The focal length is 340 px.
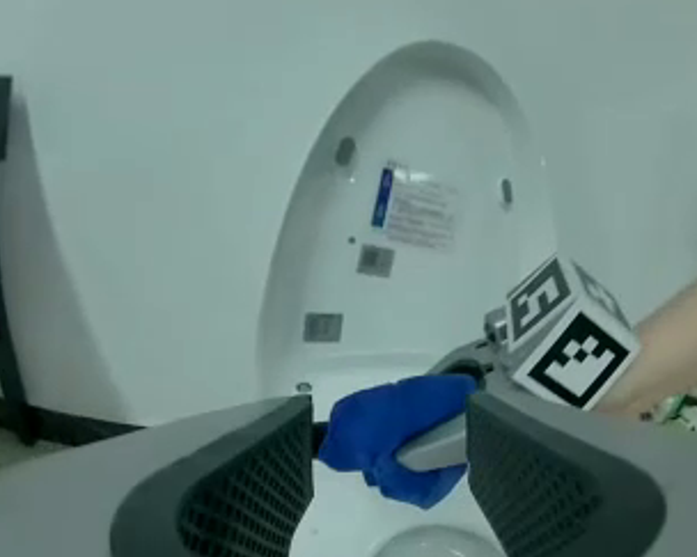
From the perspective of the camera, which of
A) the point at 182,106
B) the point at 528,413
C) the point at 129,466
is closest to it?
the point at 129,466

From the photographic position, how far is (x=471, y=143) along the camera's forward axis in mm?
457

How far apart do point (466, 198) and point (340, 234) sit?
0.198 meters

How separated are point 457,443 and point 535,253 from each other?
396 millimetres

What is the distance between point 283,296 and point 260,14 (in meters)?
0.378

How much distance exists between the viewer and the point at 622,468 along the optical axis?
5.6cm

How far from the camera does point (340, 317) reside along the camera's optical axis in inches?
17.94

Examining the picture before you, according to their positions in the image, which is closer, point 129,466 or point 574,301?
point 129,466

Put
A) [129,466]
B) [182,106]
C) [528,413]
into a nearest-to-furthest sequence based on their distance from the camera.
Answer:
[129,466] < [528,413] < [182,106]

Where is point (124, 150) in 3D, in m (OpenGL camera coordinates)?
(-0.302, 0.160, -0.407)

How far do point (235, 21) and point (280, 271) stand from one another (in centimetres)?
34.3

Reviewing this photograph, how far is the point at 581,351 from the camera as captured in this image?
18.3cm

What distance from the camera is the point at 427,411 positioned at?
0.857 ft

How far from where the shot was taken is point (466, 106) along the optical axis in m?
0.442

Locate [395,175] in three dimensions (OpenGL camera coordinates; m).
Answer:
(0.061, 0.136, -0.437)

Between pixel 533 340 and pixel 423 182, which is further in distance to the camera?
pixel 423 182

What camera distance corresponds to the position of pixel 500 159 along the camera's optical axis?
0.474m

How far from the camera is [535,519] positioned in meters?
0.078

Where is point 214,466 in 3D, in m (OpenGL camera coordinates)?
(-0.030, -0.042, -0.072)

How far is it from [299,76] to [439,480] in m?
0.483

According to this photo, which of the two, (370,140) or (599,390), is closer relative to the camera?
(599,390)

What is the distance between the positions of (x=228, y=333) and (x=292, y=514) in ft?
1.242

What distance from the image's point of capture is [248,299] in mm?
458
